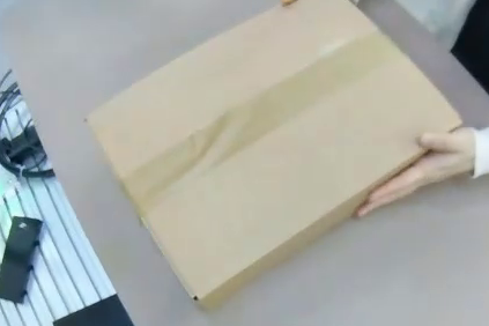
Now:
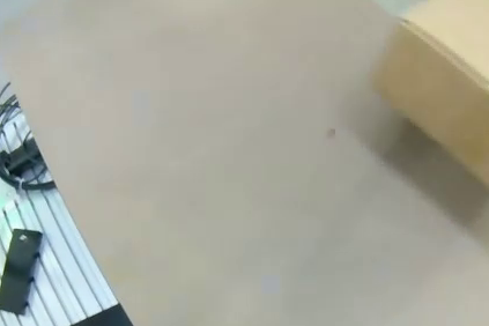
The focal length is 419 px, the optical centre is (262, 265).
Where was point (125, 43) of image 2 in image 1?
[127, 29]
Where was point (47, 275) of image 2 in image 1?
[47, 264]
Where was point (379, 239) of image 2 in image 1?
[383, 232]
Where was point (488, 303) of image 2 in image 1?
out of view
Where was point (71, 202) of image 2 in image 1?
[68, 190]
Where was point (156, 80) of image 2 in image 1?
[158, 66]
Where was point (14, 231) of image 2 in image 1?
[14, 219]
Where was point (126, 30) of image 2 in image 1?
[129, 17]
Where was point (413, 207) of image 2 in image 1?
[419, 200]
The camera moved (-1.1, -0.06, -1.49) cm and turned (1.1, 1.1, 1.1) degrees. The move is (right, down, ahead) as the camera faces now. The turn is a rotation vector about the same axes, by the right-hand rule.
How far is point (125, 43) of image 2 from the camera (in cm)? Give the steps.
Same point in image 1: (127, 29)
Lens distortion: too large to triangulate
Depth by eye ~ 58.5 cm
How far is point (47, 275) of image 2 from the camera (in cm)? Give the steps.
Same point in image 1: (47, 264)
Lens distortion: too large to triangulate
Depth by eye ~ 66.1 cm
